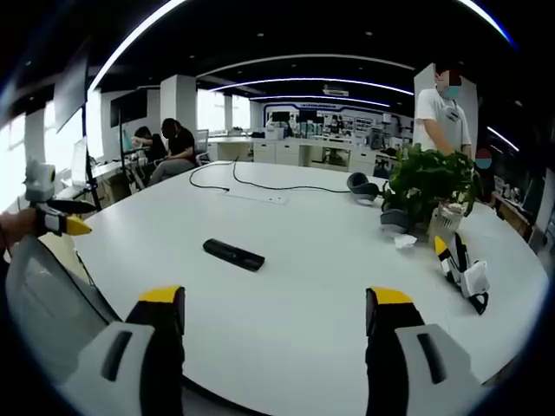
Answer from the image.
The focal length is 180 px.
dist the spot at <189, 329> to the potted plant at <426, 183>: 0.63 m
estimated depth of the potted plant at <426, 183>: 0.38 m
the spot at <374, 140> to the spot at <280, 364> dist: 3.40 m
